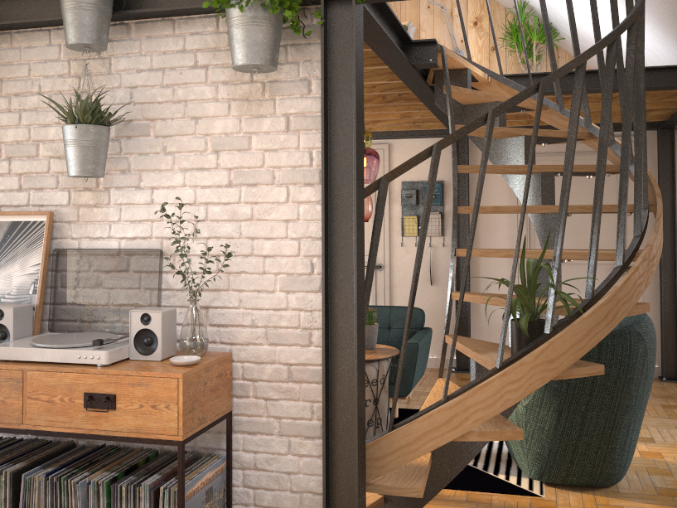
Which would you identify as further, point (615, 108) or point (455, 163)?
point (615, 108)

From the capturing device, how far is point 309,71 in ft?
9.48

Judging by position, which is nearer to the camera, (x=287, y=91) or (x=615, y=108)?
(x=287, y=91)

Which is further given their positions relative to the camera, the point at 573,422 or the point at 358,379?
the point at 573,422

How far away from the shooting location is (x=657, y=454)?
4736 millimetres

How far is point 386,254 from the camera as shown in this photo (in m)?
7.63

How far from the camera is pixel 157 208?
122 inches

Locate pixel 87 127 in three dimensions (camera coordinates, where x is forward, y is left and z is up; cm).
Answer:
(288, 99, 50)

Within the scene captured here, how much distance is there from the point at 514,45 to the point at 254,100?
4.46 meters

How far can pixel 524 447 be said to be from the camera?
13.8 ft

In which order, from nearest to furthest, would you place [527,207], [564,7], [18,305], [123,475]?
[123,475], [18,305], [527,207], [564,7]

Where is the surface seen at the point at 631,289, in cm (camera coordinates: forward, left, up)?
(314, -126, -15)

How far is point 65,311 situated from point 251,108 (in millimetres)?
1189

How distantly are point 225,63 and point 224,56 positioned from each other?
0.03 meters

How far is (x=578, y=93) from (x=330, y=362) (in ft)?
5.01

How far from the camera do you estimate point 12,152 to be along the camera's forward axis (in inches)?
128

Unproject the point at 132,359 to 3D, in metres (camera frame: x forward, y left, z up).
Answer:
(2.83, 0.78, -0.40)

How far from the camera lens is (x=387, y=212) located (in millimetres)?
7612

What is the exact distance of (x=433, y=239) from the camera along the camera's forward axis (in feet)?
24.7

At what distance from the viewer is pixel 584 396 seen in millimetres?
3981

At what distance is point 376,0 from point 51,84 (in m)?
1.48

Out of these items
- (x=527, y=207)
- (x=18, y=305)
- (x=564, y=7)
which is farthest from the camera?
(x=564, y=7)

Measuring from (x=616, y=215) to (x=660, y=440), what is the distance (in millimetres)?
2640
